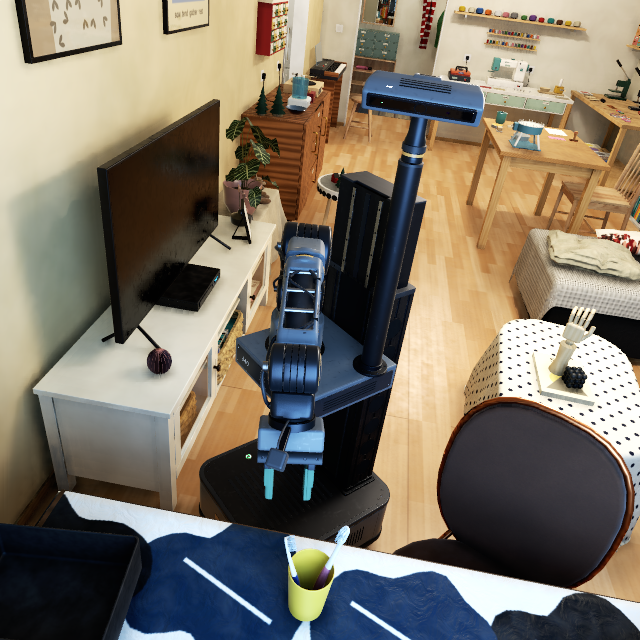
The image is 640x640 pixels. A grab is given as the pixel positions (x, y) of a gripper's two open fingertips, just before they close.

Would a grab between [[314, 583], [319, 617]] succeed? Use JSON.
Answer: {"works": true}

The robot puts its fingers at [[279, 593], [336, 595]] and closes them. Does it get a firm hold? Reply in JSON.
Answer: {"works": true}

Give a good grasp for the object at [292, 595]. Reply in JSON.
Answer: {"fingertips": [[280, 586], [334, 604]]}

